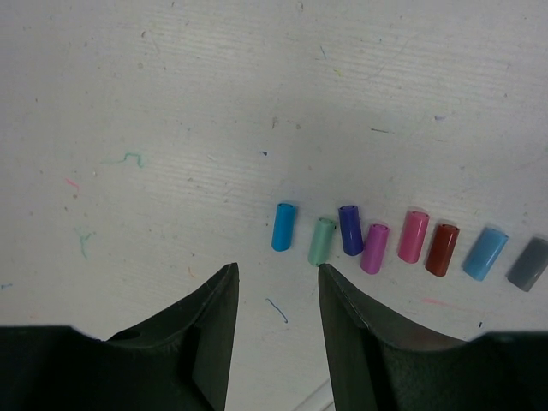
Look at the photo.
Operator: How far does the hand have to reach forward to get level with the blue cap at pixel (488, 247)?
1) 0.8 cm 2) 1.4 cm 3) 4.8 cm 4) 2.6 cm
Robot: 4
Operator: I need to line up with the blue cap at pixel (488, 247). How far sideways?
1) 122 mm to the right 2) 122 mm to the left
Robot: 1
